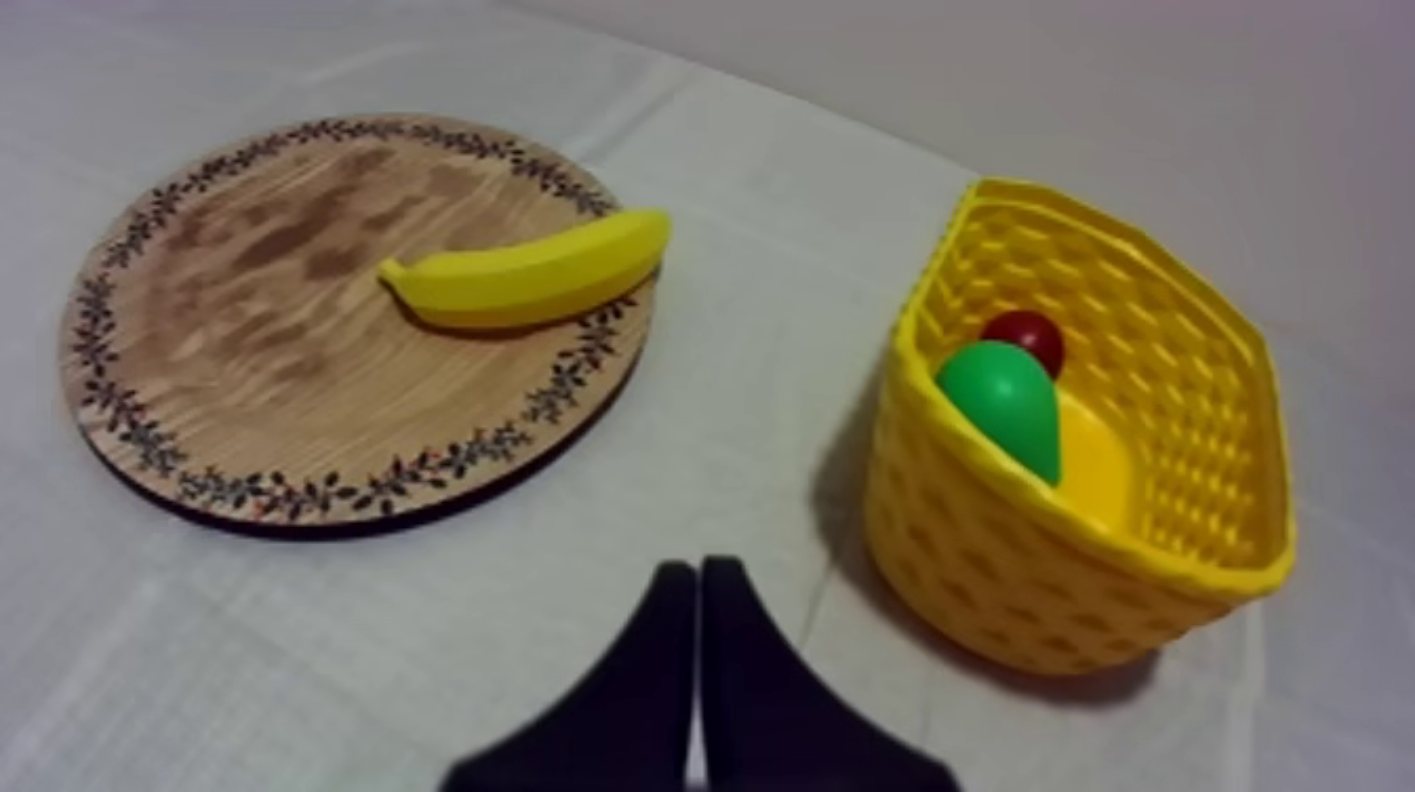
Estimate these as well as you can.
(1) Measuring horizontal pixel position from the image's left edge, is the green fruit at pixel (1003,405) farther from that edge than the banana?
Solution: yes
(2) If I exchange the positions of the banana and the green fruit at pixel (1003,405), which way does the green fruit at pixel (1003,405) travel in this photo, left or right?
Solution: left
